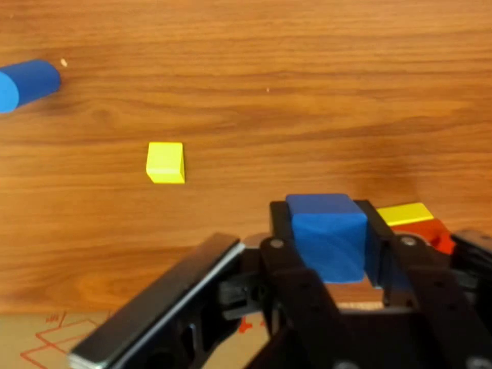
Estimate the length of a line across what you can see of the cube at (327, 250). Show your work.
Actual span ≈ 4.0 cm
Edge pixels: (326, 193), (329, 283)
Apparent span = √((329 - 326)² + (283 - 193)²) = 90 px
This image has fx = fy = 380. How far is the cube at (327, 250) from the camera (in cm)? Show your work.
Depth = focal length · actual span / apparent span = 380 · 4.0 / 90 = 16.9 cm
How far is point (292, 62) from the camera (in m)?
0.304
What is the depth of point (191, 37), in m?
0.296
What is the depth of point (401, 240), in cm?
12.8
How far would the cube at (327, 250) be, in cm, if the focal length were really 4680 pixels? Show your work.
Depth = focal length · actual span / apparent span = 4680 · 4.0 / 90 = 208.0 cm
